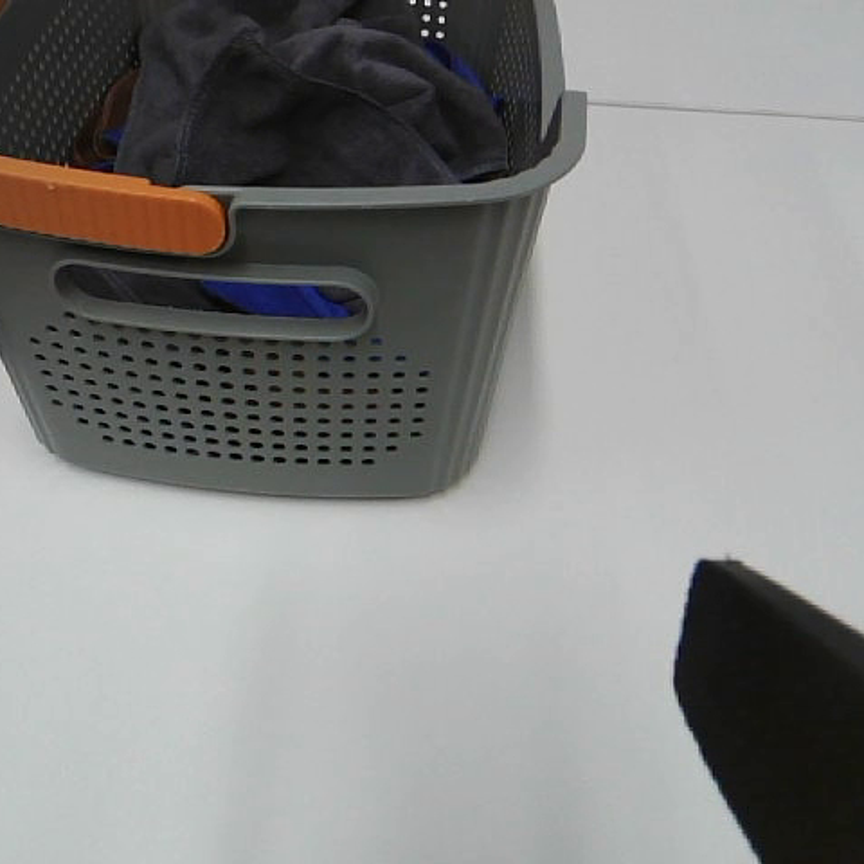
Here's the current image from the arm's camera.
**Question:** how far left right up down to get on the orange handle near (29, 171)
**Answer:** left by 3.8 inches / up by 1.4 inches

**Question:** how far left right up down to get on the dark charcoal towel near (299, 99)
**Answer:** left by 0.4 inches / up by 2.0 inches

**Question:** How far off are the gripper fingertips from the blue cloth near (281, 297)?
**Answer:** 13.4 inches

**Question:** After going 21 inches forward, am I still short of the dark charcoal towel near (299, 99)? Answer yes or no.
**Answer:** no

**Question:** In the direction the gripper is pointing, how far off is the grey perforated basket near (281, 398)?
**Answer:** 9.7 inches

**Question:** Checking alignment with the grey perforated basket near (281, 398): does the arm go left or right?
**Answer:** left

